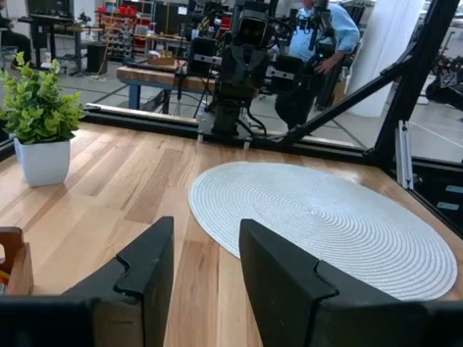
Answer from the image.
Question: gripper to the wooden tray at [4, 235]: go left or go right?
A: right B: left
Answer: B

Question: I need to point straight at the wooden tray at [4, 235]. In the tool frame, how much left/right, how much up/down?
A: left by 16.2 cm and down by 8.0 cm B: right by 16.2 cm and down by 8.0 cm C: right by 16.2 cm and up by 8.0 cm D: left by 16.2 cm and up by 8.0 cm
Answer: A

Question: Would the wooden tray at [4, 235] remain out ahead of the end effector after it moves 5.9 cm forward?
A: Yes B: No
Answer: A

